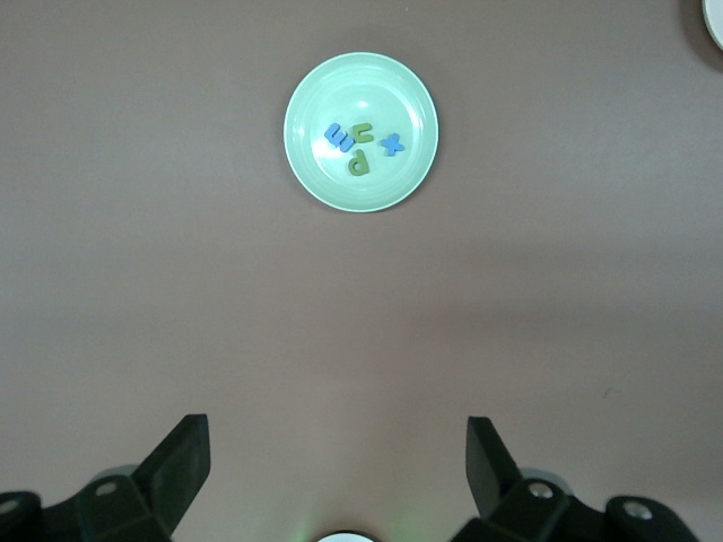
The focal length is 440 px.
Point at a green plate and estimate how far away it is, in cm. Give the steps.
Location: (363, 90)
Edges: (360, 52), (360, 211)
Size in the image = 211 - 52 = 159 px
Actual size ≈ 20.0 cm
Distance = focal length × actual size / size in the image = 440 × 20.0 / 159 = 55.3 cm
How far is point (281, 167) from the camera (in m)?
0.600
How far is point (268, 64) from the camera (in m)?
0.578
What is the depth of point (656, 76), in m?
0.559
